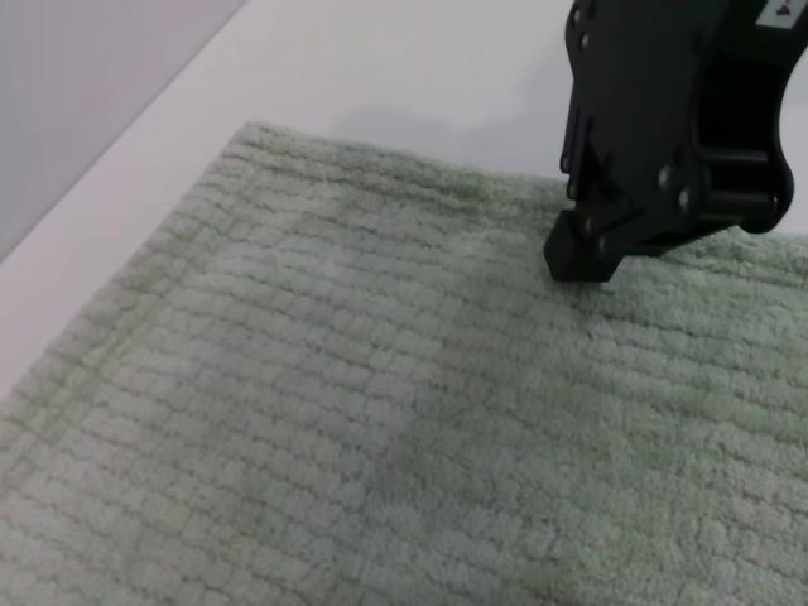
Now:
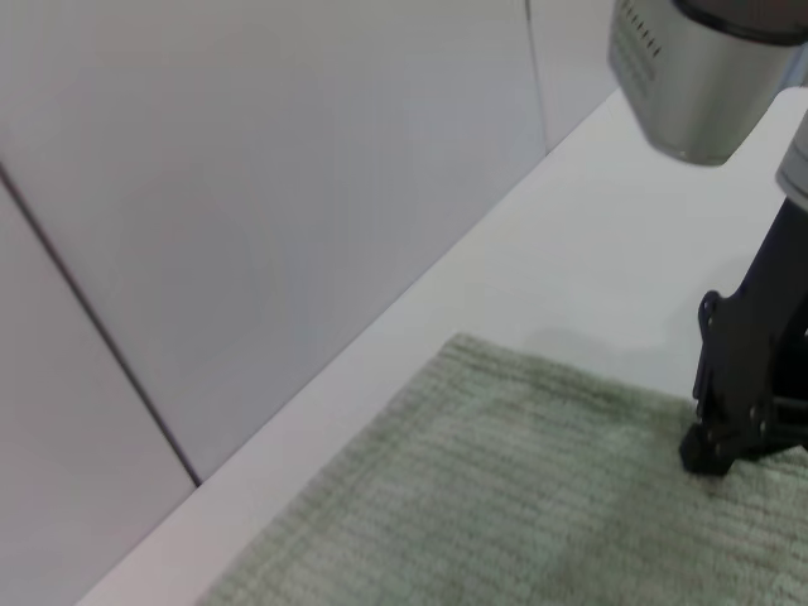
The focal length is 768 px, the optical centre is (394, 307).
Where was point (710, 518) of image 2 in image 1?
[612, 350]
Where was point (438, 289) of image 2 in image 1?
[223, 63]
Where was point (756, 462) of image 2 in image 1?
[666, 259]
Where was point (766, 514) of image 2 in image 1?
[692, 336]
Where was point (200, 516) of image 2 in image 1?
out of view
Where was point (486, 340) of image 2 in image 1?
[289, 127]
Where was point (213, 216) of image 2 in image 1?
out of view
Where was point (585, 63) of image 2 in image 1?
out of view
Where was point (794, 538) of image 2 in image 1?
[735, 368]
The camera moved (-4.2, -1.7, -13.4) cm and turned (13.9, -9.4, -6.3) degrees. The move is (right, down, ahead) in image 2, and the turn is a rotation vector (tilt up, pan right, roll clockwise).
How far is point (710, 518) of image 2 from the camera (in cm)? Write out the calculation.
Same point in image 1: (612, 350)
Lens distortion: small
Corrected for the turn = (612, 350) rotated by (-13.9, 9.4, 6.3) degrees = (754, 587)
Shift in y = 587 - 518 = 69 px
Pixels from centre = 587 - 307 = 280 px
Depth = (focal length · move down - pixels from centre · move ahead) / shift = (768 · (-1.7) - 280 · (-13.4)) / 69 = (-1305.6 - (-3752)) / 69 = 2446.4 / 69 = 35.5 cm
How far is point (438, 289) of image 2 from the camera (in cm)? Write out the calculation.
Same point in image 1: (223, 63)
Lens distortion: small
Corrected for the turn = (223, 63) rotated by (-13.9, 9.4, 6.3) degrees = (373, 251)
Shift in x = 373 - 438 = -65 px
Pixels from centre = 373 - 394 = -21 px
Depth = (focal length · move right - pixels from centre · move ahead) / shift = (768 · (-4.2) - (-21) · (-13.4)) / (-65) = (-3225.6 - 281.4) / (-65) = -3507 / (-65) = 54.0 cm
